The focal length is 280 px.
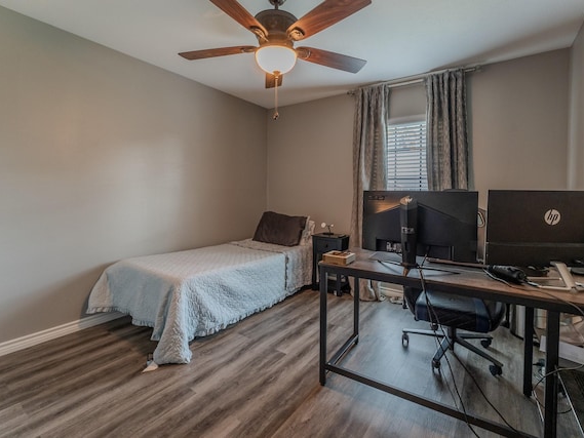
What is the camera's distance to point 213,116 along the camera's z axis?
376 cm

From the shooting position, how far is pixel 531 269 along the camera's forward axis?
1621 millimetres

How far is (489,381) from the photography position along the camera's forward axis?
1.88 metres

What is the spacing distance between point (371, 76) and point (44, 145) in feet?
10.8

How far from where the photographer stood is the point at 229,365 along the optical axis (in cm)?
210

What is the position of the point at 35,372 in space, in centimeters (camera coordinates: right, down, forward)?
(-181, 109, 201)

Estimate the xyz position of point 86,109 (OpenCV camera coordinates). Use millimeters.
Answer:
(-1877, -1003, 2601)

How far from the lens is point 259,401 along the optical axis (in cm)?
173

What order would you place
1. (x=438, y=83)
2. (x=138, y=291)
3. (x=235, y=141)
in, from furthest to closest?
1. (x=235, y=141)
2. (x=438, y=83)
3. (x=138, y=291)

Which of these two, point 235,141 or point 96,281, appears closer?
point 96,281

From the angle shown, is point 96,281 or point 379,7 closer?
point 379,7

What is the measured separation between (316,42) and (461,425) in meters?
2.99

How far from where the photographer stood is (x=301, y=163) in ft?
14.0

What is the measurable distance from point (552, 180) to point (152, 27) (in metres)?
3.88

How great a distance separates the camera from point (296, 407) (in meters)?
1.67

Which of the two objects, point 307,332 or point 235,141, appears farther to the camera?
point 235,141

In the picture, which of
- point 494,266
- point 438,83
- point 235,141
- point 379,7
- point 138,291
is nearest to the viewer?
point 494,266

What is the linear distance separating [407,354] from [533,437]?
93cm

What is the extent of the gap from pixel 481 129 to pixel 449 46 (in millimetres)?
943

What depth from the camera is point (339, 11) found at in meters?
1.68

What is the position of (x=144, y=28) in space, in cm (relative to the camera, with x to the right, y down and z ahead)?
(-124, -160, 238)

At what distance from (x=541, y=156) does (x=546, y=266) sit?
79.6 inches

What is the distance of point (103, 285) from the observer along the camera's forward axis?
270 cm
